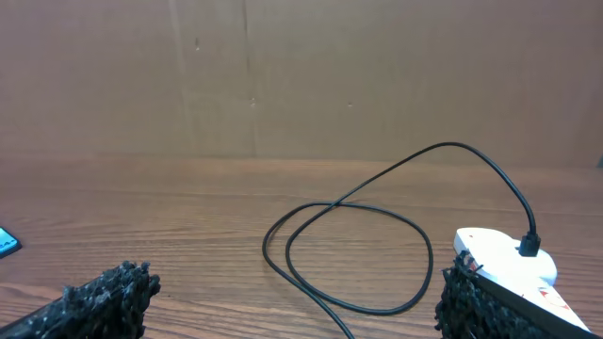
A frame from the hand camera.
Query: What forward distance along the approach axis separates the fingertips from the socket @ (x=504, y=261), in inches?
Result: 6.0in.
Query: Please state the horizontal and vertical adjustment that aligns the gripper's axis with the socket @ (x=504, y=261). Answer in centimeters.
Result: Right 19.1cm, then down 12.6cm.
